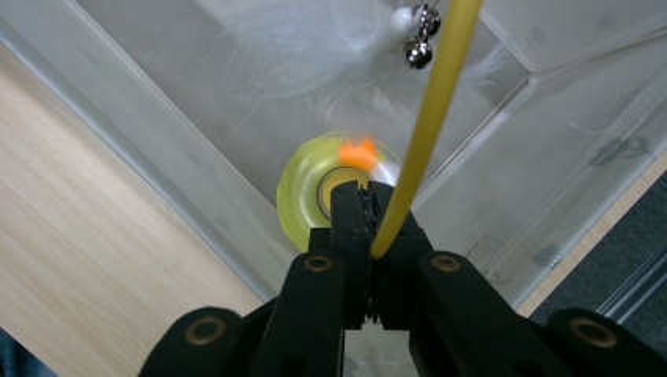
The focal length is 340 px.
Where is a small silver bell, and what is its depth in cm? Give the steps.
Position in the image: (417, 51)
Opposite edges: (418, 41), (418, 68)
Size in pixels = 68 - 41 = 27 px
Physical size ~ 2.5 cm
Distance = focal length * physical size / size in pixels = 340 * 2.5 / 27 = 31.5 cm
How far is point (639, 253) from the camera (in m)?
0.992
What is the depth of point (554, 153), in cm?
19.9
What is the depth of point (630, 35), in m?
0.225
